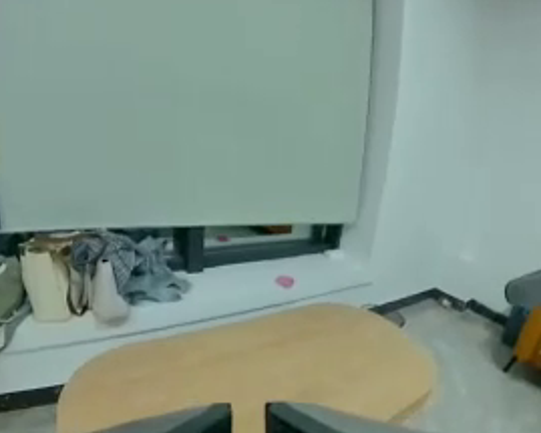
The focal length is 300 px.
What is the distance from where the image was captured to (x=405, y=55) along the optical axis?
139.9 cm

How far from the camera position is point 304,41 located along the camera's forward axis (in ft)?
4.23

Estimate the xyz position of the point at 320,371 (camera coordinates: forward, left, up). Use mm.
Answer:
(710, -134, -390)

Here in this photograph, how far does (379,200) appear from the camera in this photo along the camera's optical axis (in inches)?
61.65

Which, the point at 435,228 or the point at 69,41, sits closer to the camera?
the point at 69,41

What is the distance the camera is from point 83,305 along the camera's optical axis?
2.920 feet

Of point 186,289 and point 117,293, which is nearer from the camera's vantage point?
point 117,293

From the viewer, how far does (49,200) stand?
97.1cm

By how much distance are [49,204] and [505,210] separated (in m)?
2.65

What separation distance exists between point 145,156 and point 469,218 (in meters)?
2.21

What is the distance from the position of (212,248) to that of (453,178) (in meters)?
1.61

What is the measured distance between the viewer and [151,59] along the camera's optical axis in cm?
101.8

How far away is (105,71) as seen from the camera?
0.95m

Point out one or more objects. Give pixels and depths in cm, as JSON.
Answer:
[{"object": "tabletop", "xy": [252, 355], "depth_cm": 74.6}]

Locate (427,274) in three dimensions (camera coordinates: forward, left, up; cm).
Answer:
(206.5, -113.7, -40.1)

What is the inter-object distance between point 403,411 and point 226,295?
779 millimetres

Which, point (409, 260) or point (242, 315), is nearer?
point (242, 315)

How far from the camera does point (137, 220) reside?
3.796ft
